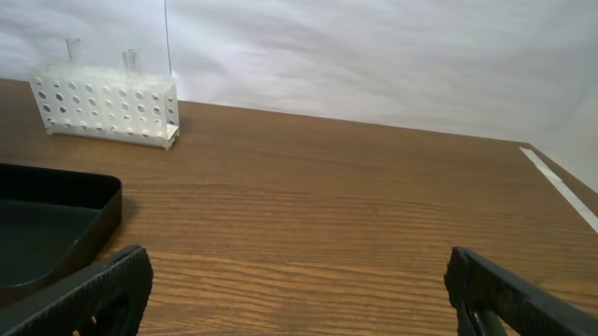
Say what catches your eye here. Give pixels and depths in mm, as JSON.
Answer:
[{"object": "tray", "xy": [56, 219], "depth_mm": 312}, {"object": "rack", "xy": [104, 105], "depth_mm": 419}]

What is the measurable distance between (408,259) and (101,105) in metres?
0.443

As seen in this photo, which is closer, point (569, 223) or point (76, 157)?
point (76, 157)

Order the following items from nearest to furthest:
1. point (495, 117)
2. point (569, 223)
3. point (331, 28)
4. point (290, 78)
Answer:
1. point (569, 223)
2. point (331, 28)
3. point (290, 78)
4. point (495, 117)

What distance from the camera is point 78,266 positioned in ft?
0.825

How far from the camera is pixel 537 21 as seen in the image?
529mm

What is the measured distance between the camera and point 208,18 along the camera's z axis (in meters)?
0.530

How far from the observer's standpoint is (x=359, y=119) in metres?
0.637

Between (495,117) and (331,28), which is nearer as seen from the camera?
(331,28)

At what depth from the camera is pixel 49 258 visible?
27.5 cm

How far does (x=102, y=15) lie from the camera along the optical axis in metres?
0.525

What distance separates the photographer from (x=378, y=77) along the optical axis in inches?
23.02

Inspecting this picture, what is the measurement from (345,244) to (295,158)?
18.1 cm

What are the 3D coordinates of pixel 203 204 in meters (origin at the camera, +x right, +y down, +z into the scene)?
(-0.112, 0.040, 0.363)

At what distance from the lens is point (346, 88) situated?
59.8 cm

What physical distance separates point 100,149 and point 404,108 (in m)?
0.540

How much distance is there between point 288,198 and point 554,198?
0.439 m

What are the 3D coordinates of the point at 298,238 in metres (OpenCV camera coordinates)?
(0.001, 0.075, 0.340)
